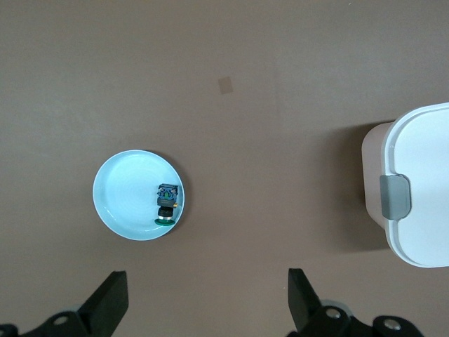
Q: For this image, determine the depth of the grey clip at (395, 197). A rough figure will do.
A: 38 cm
Q: can u tell if the blue plate at (123, 193) is left or right of gripper
A: left
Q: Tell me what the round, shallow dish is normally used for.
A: It is normally used for holding or serving food.
Q: The grey clip at (395, 197): lateral and vertical shift needed to align the TCP? A rough figure will do.
A: right by 25 cm, up by 1 cm
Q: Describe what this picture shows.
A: A light blue plate with a small toy figure on it sits on a plain grey-brown surface, with a white-lidded container to the right and dark gripper parts at the bottom edge.
Q: Determine if the end effector, advanced 60 cm along its pointing direction, would still be short of the blue plate at (123, 193). Yes or no?
A: no
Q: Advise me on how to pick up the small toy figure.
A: Grip it gently around its body and lift it straight up so that the plate doesn't tip or slide.
